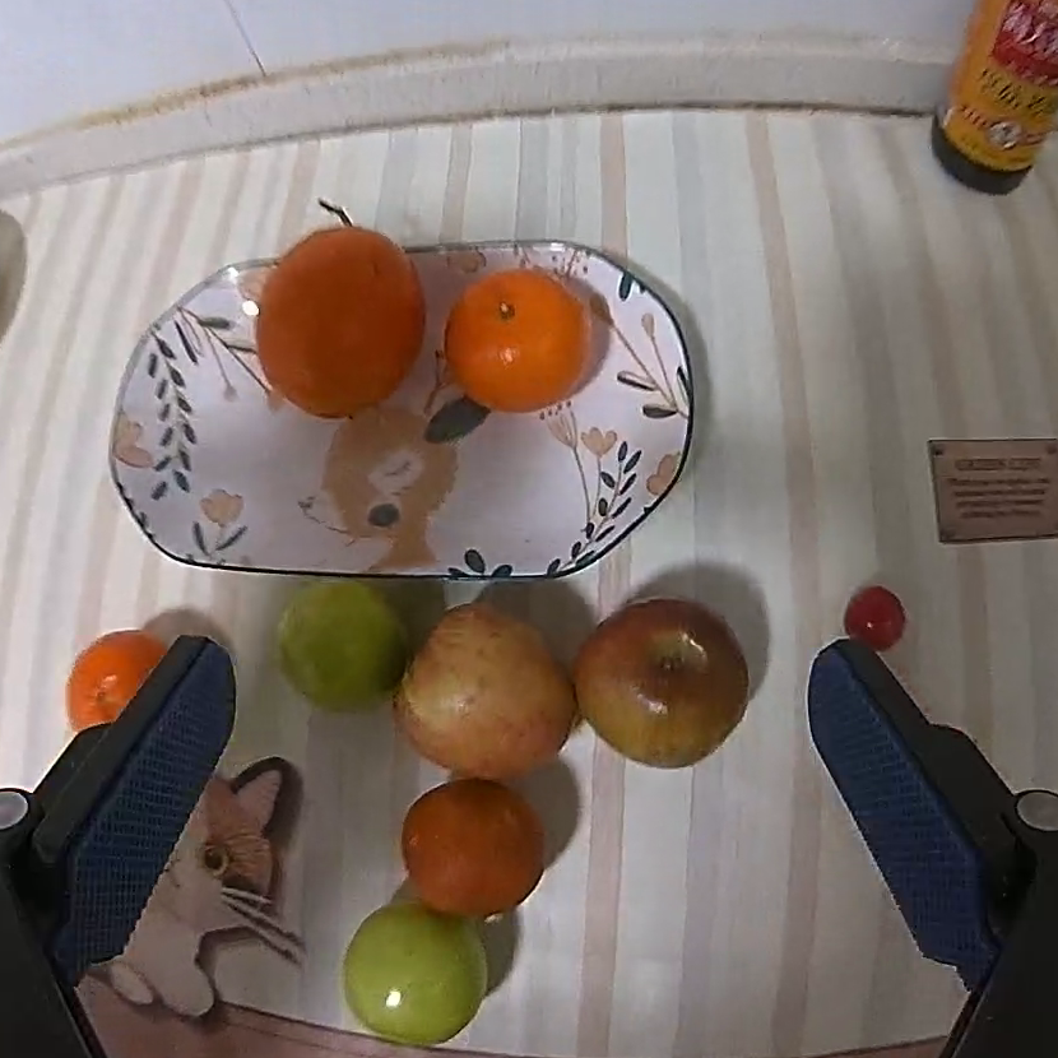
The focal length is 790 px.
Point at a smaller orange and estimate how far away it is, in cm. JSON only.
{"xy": [520, 338], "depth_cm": 31.5}
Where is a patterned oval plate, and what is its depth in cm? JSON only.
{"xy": [413, 487], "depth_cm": 34.6}
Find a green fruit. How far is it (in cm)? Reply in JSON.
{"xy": [413, 977], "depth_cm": 23.4}
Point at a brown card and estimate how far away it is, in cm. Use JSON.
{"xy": [994, 487], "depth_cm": 31.5}
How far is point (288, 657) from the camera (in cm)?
28.6
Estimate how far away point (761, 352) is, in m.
0.355
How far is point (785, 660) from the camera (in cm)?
30.4
